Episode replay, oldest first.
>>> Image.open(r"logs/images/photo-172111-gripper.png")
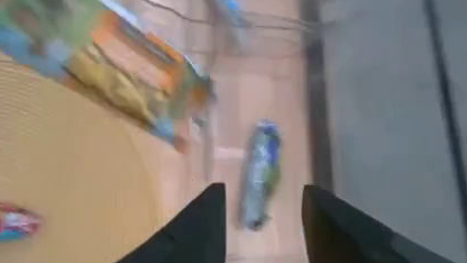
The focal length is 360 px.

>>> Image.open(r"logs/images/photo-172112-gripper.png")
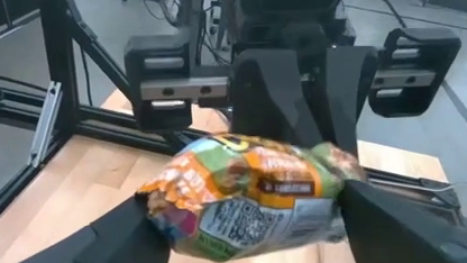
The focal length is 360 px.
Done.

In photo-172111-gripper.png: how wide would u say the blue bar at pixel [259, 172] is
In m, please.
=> 0.041
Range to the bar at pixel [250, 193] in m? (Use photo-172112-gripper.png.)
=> 0.097
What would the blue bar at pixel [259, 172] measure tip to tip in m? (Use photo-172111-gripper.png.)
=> 0.126
